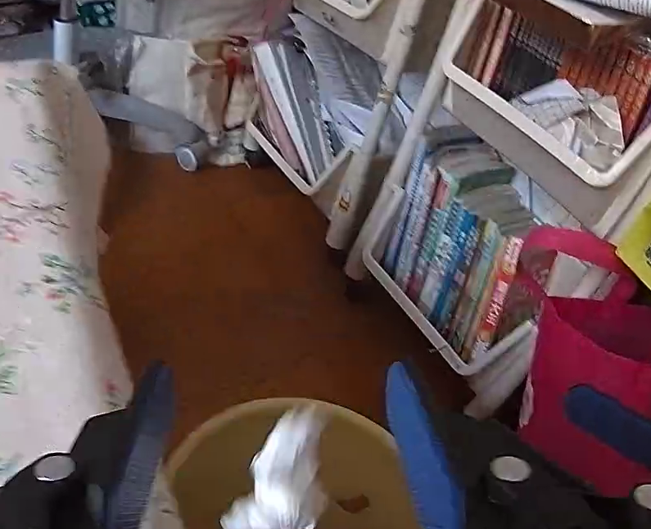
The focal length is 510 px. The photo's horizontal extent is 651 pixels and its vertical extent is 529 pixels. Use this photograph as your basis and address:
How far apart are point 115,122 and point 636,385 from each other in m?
0.99

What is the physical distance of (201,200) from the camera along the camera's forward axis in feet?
3.09

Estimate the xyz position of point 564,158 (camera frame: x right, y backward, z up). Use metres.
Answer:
(0.238, -0.453, 0.101)

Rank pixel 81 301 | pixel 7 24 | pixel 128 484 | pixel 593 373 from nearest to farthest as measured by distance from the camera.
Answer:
pixel 128 484, pixel 81 301, pixel 593 373, pixel 7 24

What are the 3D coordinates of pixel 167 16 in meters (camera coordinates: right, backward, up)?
(-0.302, -0.869, 0.485)

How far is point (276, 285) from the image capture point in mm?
839

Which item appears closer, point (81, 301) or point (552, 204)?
point (81, 301)

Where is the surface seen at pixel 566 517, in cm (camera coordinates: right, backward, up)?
(4.0, -6.8, -4.1)

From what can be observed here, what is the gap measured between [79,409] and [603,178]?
18.18 inches

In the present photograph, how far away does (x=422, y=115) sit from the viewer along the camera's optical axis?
25.40 inches

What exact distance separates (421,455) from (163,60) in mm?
922

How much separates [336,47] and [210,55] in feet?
0.76

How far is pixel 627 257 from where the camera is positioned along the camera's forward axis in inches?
16.23

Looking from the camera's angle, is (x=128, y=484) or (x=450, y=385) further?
(x=450, y=385)

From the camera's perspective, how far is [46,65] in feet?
1.13

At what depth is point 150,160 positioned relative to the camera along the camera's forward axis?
988 millimetres

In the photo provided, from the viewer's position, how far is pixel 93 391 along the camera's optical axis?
0.17 meters

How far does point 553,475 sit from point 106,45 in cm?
97.8

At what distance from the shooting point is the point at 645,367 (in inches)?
15.69

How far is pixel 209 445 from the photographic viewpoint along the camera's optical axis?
0.36m

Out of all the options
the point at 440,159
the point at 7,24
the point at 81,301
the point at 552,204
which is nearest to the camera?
the point at 81,301

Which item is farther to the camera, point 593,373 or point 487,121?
point 487,121

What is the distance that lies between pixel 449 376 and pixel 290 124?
0.49m
